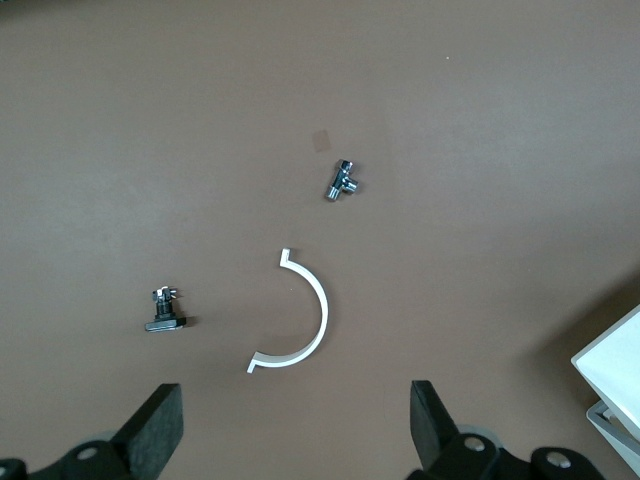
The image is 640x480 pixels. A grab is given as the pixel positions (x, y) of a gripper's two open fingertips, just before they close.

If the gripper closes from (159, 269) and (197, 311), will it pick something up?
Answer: No

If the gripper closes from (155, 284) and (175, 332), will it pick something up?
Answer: Yes

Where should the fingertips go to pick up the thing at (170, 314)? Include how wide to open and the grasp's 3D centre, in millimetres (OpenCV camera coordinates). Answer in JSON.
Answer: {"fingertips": [[152, 284], [179, 334]], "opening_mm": 87, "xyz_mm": [-239, 99, 588]}

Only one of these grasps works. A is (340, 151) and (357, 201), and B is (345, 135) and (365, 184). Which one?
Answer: A

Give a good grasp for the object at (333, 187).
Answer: [[327, 174], [362, 193]]

